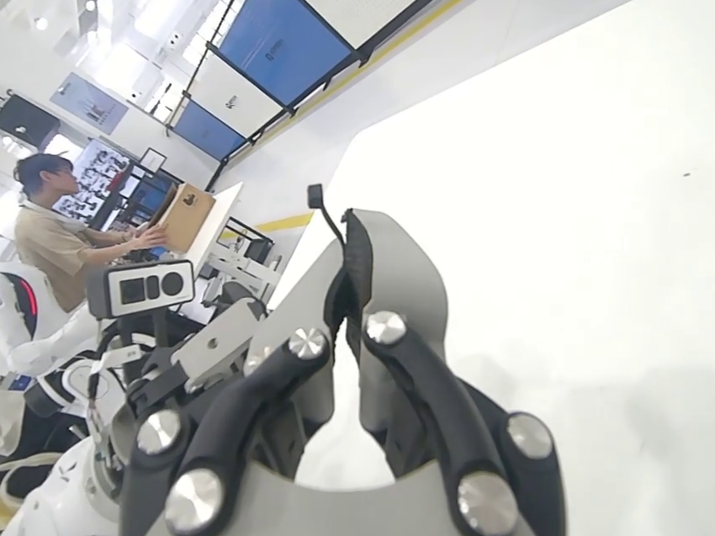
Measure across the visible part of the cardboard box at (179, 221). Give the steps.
True span ≈ 27.6 cm
Opposite edges: (166, 244), (198, 189)
Span in the image = √((198 − 166)² + (244 − 189)²) = 64 px
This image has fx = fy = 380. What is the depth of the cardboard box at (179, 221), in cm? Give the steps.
Depth = focal length × true span ÷ span in the image = 380 × 27.6 ÷ 64 = 163.9 cm
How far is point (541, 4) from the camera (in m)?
1.575
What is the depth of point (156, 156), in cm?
452.3
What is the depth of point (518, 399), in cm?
26.4
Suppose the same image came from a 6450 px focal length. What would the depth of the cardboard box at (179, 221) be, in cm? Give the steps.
Depth = focal length × true span ÷ span in the image = 6450 × 27.6 ÷ 64 = 2781.6 cm
